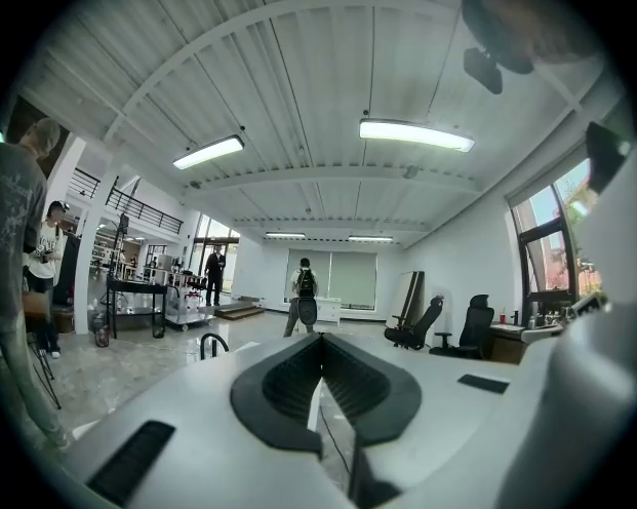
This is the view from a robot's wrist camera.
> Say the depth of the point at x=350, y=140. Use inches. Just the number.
64.2
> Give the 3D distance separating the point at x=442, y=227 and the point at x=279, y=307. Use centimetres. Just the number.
583.8
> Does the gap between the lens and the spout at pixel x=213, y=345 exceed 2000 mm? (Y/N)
N
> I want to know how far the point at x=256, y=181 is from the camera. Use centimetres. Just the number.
229.8
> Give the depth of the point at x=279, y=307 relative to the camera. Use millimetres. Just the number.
5627
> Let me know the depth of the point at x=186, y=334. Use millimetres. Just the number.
2231
